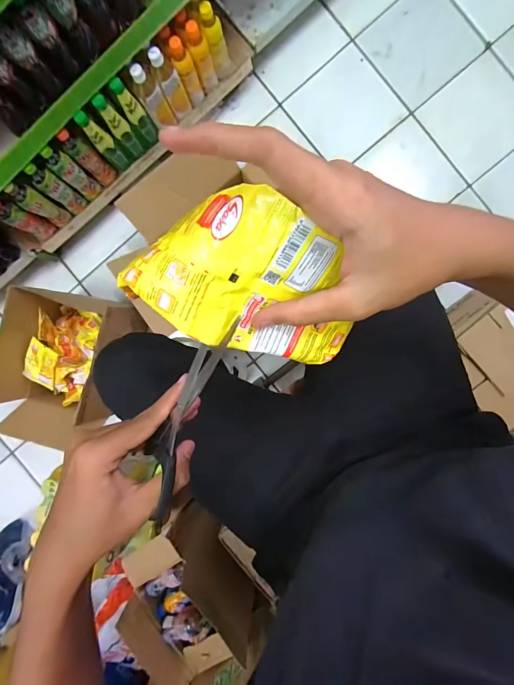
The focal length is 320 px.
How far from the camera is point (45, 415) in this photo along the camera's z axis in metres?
1.008

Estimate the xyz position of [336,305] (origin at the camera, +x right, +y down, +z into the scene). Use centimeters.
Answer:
(4.7, -2.1, 18.5)

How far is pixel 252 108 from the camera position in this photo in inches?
41.96

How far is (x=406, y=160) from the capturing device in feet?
3.524

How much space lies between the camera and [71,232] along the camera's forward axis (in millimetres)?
1040

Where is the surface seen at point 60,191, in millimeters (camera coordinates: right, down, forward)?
(-554, -425, 891)

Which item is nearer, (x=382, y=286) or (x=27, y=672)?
(x=382, y=286)

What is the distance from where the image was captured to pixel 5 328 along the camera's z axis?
2.774ft

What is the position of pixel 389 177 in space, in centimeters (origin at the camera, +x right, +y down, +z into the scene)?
(46.8, -58.1, 111.7)

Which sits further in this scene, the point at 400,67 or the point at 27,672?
the point at 400,67

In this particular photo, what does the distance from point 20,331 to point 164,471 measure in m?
0.890

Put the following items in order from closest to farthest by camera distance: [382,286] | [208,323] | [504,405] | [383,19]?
[382,286] < [208,323] < [504,405] < [383,19]

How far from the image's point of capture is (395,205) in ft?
0.535

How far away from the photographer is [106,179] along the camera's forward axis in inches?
38.02

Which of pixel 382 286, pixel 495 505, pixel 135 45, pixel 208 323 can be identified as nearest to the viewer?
pixel 382 286

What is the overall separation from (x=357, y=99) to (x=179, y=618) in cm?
163.9

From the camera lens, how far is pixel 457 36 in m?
1.017

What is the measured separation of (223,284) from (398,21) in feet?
4.455

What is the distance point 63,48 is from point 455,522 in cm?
102.7

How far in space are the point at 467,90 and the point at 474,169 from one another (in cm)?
24.4

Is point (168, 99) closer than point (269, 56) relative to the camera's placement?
Yes

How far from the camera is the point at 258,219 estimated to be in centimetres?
17.1

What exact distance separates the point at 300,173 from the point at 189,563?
0.870 metres
